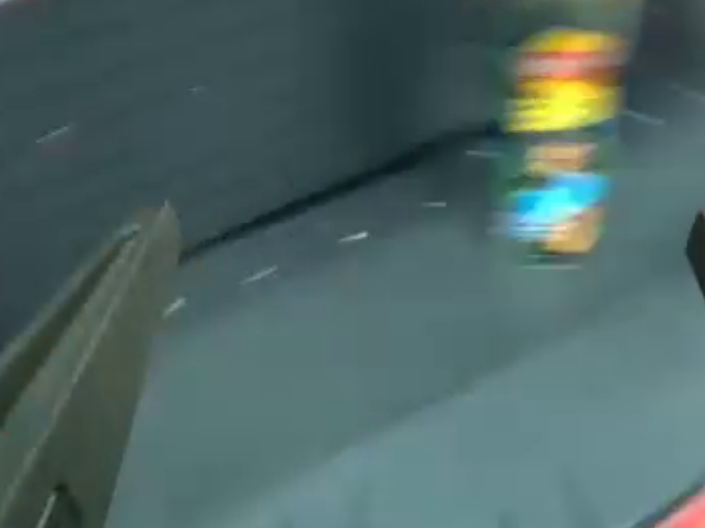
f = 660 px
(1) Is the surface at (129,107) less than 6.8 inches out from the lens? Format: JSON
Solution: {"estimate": false}
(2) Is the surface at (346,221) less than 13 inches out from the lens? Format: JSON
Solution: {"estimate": false}
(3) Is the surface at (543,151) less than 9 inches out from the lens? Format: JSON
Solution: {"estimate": false}
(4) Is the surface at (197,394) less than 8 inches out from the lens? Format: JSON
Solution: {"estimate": false}
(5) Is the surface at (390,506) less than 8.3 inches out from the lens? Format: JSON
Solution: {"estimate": false}
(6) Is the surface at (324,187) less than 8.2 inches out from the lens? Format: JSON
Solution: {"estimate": false}
